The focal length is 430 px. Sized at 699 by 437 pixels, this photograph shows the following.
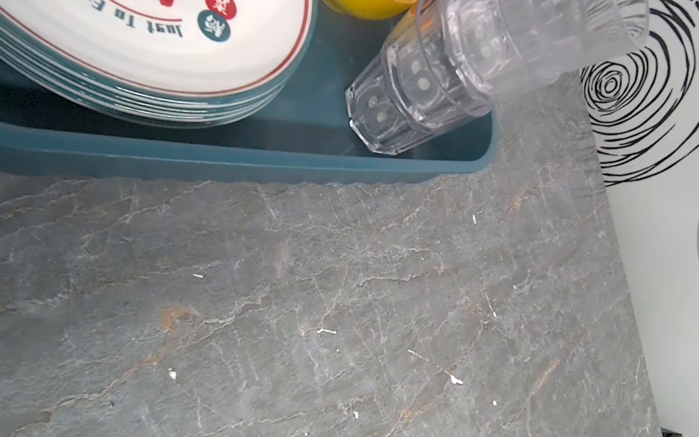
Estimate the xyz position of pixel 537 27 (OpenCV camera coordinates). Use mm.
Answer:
(102, -94, 242)

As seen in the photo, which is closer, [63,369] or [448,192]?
[63,369]

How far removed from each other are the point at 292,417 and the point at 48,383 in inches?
5.07

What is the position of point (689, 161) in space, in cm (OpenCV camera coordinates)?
(48.7, -7.4, 61.1)

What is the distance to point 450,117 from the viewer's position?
11.92 inches

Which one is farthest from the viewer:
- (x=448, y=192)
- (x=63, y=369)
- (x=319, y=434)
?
(x=448, y=192)

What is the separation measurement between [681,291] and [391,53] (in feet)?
1.900

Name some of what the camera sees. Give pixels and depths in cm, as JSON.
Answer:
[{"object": "dark teal plastic bin", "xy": [155, 156], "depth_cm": 18.3}]

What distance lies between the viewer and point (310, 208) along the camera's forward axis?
1.019 feet

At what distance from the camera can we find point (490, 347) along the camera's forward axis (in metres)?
0.389

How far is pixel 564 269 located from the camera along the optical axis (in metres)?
0.509

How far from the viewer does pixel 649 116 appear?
654 mm

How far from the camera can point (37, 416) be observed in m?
0.190

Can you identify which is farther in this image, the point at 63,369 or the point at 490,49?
the point at 490,49

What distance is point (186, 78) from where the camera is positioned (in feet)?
0.786

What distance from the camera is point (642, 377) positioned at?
0.568m

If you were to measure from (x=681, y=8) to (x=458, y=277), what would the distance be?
0.552 metres

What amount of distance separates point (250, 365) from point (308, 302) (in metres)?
0.056
